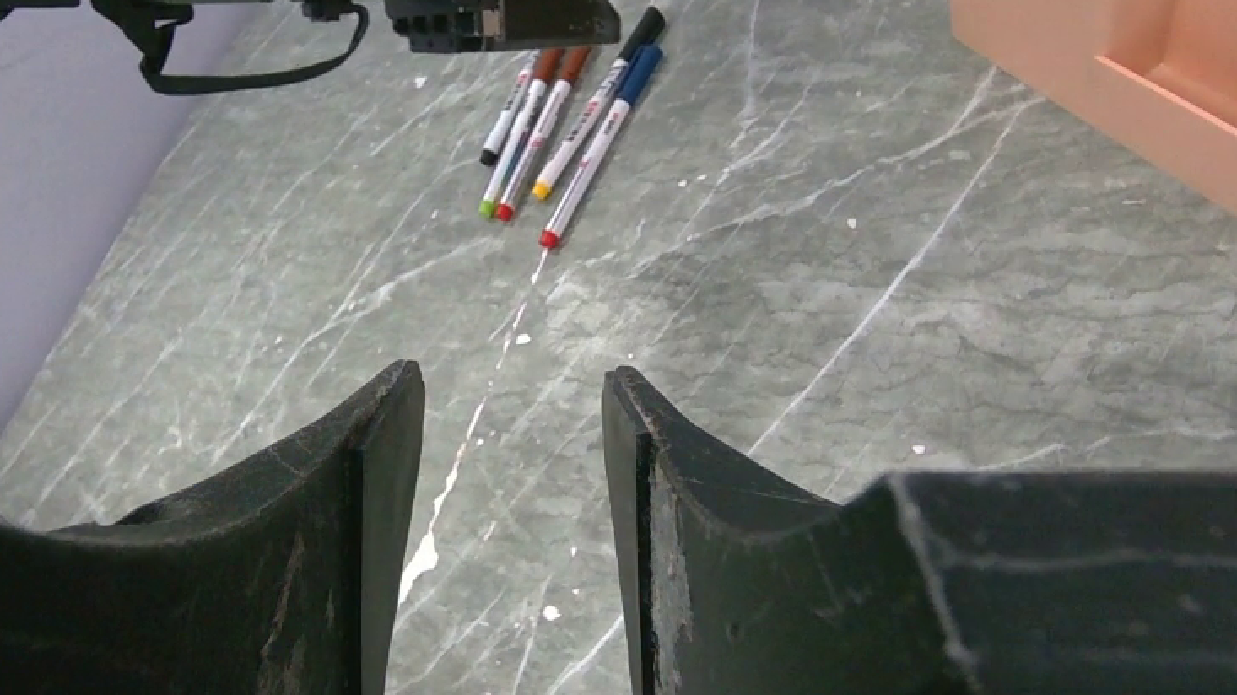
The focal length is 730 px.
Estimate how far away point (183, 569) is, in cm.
5.5
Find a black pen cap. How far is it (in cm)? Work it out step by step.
Location: (650, 26)
Edges: (629, 60), (660, 11)
Span in the image = √((660 - 629)² + (60 - 11)²) = 58 px
Real span ≈ 3.7 cm
Depth = focal length × real span / span in the image = 730 × 3.7 / 58 = 46.6 cm
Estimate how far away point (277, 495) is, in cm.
8.3
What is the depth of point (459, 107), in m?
0.525
